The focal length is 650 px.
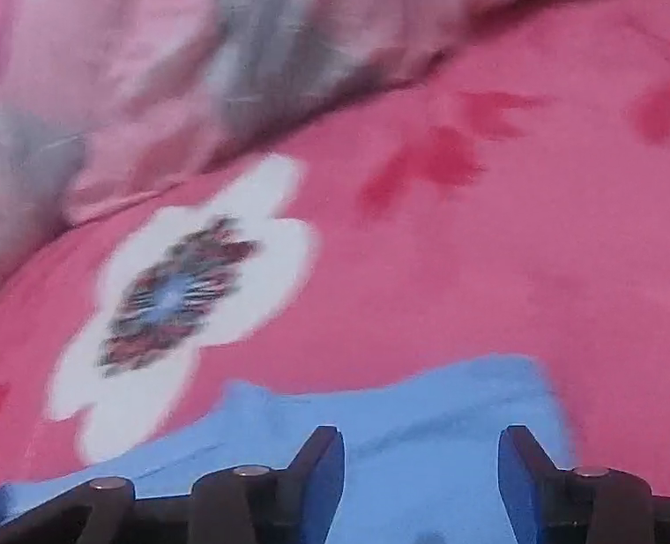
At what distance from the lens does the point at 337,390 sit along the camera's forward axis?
0.944 feet

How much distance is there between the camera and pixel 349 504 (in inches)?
8.71

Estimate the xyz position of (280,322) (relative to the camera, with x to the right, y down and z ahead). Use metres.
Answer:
(-0.029, 0.027, 0.351)

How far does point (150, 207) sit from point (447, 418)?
1.374 ft

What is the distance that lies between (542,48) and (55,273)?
48.0 cm

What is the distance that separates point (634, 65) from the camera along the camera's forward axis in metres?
0.348

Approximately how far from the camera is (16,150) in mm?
654

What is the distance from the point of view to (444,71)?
0.461m

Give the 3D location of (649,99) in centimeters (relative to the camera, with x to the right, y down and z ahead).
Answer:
(16.7, -9.5, 31.9)

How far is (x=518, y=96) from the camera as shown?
0.391 m

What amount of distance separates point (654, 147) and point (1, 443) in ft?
1.586

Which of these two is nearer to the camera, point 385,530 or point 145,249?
point 385,530

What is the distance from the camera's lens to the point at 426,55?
46.7 centimetres

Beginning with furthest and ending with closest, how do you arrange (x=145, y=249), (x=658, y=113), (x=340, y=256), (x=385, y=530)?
(x=145, y=249)
(x=340, y=256)
(x=658, y=113)
(x=385, y=530)

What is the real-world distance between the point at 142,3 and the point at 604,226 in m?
0.552

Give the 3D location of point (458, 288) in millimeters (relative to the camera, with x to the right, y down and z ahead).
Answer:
(56, 8, 294)

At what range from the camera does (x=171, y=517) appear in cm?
9.2

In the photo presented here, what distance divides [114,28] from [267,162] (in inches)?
11.20

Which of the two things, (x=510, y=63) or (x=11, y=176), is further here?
(x=11, y=176)

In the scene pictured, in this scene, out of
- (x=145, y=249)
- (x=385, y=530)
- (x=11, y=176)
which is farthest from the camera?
(x=11, y=176)

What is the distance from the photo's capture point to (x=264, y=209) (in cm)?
46.3

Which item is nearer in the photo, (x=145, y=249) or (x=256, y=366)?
(x=256, y=366)

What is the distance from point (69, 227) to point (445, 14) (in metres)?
0.454
